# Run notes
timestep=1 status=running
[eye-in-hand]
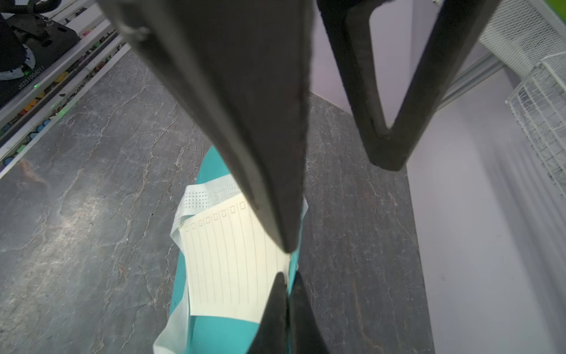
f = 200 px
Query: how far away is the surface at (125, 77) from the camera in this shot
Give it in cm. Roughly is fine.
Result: roughly 34 centimeters
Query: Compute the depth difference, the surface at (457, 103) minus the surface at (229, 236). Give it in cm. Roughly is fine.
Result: roughly 37 centimeters
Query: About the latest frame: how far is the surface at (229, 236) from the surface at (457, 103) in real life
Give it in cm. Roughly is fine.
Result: roughly 64 centimeters
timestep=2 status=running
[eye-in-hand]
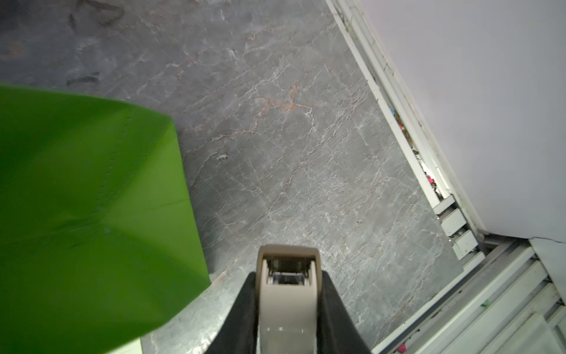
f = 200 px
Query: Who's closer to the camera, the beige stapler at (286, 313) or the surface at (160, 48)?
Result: the beige stapler at (286, 313)
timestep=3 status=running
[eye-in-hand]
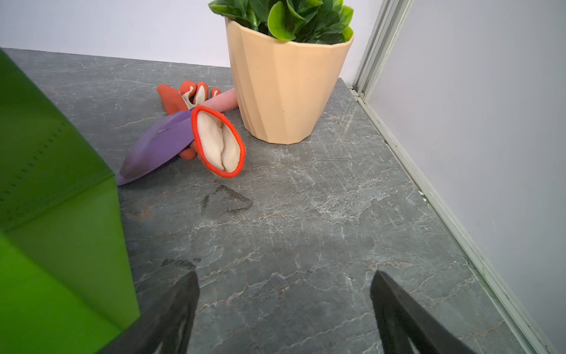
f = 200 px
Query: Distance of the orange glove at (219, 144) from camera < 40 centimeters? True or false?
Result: true
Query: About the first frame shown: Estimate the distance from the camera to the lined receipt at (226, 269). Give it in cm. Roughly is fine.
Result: roughly 13 centimeters
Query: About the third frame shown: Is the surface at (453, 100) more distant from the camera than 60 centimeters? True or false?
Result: false
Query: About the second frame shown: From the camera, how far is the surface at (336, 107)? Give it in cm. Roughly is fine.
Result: roughly 23 centimeters
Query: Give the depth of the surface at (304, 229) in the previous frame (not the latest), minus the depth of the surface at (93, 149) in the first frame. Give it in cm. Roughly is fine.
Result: -7 centimeters
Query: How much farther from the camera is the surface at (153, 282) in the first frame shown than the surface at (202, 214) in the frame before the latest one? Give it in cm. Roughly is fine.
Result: 6 centimeters
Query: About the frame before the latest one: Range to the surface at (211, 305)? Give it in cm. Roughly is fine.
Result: roughly 18 centimeters
